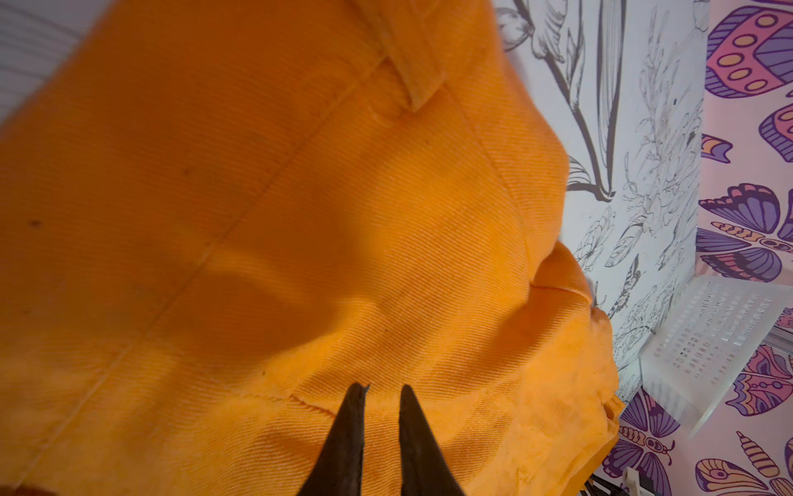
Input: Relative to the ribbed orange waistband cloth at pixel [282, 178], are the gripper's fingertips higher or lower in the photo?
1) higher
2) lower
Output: 2
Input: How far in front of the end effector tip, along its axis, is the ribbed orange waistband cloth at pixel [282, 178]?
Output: 0.9 cm
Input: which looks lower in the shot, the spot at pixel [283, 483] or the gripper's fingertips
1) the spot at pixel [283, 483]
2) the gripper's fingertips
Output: 1
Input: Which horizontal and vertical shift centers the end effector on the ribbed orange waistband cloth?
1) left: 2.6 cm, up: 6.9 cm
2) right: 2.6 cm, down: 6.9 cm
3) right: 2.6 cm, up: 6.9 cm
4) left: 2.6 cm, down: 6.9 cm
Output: 1
